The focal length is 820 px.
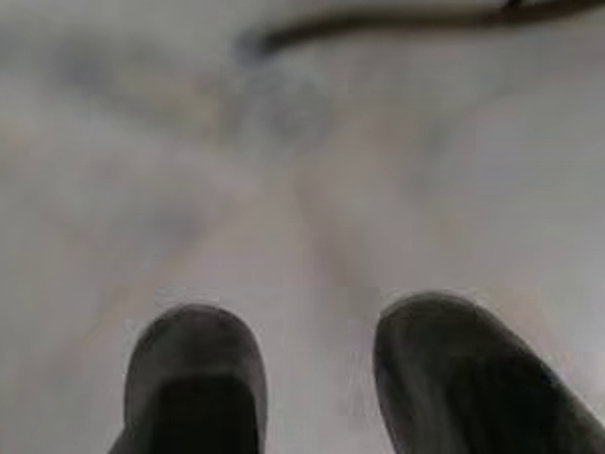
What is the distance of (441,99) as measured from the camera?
0.811 metres

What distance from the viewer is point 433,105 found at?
806mm

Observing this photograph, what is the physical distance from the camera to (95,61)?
0.771 meters

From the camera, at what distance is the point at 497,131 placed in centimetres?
81.6

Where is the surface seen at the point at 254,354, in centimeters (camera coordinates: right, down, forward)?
(-0.5, 1.4, 8.6)

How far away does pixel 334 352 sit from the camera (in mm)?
700

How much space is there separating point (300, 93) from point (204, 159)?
11.5cm

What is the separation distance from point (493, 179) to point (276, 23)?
0.835ft

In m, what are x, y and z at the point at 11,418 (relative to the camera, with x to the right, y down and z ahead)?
(-0.242, 0.159, 0.644)

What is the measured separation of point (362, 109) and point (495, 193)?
14.8 cm

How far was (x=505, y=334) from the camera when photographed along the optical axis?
8.6 centimetres

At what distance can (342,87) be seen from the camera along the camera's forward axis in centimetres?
78.8

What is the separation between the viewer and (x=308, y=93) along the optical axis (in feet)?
2.551

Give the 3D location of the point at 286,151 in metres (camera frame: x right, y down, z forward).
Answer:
(-0.016, -0.067, 0.749)

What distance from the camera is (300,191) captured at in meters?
0.737
